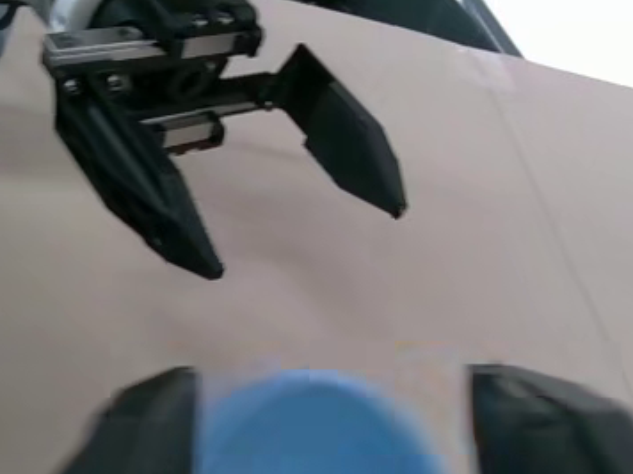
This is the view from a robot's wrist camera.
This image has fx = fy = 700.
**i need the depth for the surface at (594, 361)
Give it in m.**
Approximately 0.430 meters.

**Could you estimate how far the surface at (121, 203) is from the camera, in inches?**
It's roughly 8.5 inches from the lens.

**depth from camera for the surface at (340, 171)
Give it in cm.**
Roughly 28.2 centimeters.

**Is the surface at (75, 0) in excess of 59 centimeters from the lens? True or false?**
False.

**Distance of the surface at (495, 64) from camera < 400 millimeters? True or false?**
False.

